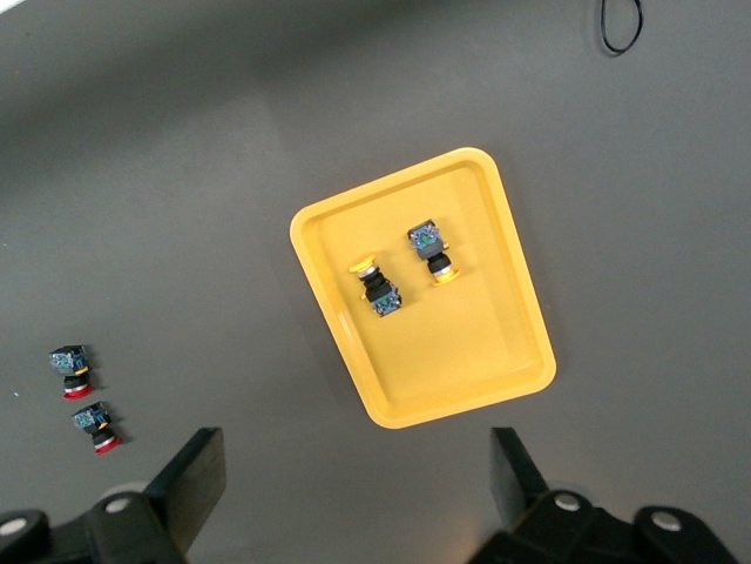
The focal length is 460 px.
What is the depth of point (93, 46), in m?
0.561
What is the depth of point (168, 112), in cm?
57.5
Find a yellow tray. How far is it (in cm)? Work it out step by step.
Location: (465, 346)
Endpoints: (385, 177), (462, 410)
Span in pixels = √((462 − 385)² + (410 − 177)²) = 245 px
Physical span ≈ 33.1 cm
Depth = focal length × physical span / span in pixels = 460 × 33.1 / 245 = 62.1 cm
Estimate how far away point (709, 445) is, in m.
0.625
